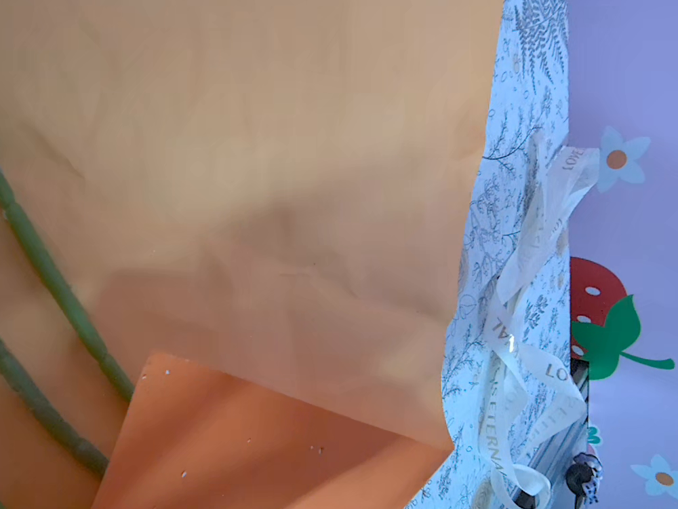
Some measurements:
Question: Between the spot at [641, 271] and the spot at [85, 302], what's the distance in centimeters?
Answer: ~57.4cm

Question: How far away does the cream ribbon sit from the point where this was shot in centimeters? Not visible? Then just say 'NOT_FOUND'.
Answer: ~39.9cm

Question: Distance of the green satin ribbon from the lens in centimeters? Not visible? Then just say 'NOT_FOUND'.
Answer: NOT_FOUND

